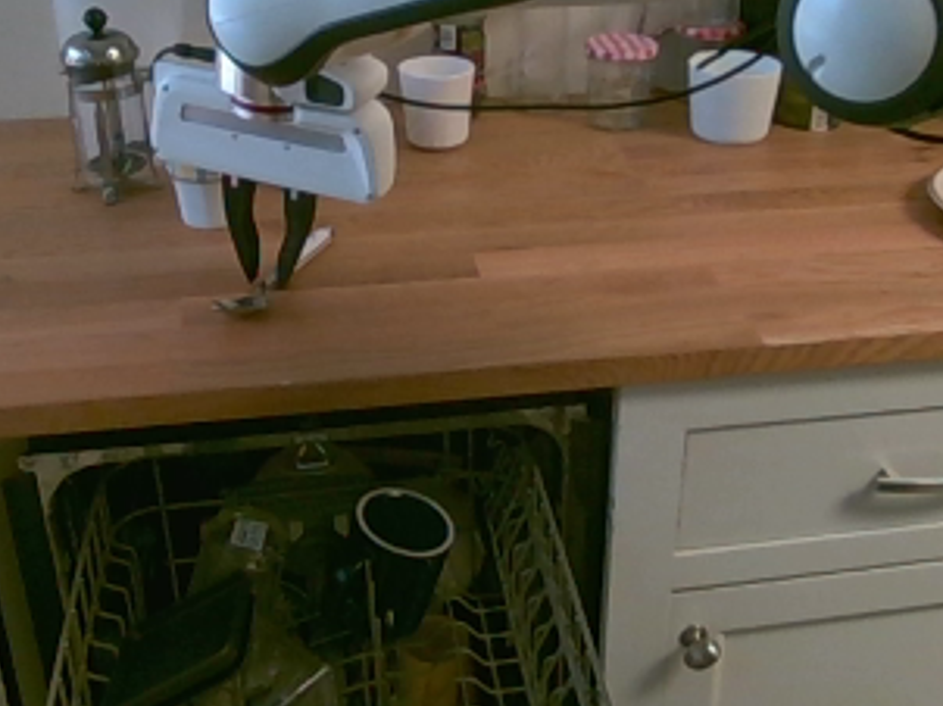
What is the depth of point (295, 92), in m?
0.928
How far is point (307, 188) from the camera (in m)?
0.989
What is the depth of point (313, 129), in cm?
96.0
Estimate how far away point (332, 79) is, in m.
0.921
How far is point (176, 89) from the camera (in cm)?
98.3
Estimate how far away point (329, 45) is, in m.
0.779
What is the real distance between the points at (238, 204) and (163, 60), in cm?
12.9
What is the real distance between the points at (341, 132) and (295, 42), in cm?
17.2
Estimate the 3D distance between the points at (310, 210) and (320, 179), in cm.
4.2
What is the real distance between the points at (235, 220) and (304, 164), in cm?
9.3
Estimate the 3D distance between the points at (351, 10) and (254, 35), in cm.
7.0
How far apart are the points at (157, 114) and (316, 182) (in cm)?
14.4
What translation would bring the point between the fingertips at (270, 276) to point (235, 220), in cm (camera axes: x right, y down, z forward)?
-2.4, -4.7, -2.6
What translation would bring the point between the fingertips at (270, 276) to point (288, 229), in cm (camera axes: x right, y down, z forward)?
2.2, -3.9, -4.0
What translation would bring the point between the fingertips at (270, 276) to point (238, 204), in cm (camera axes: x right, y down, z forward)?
-2.0, -5.9, -3.4
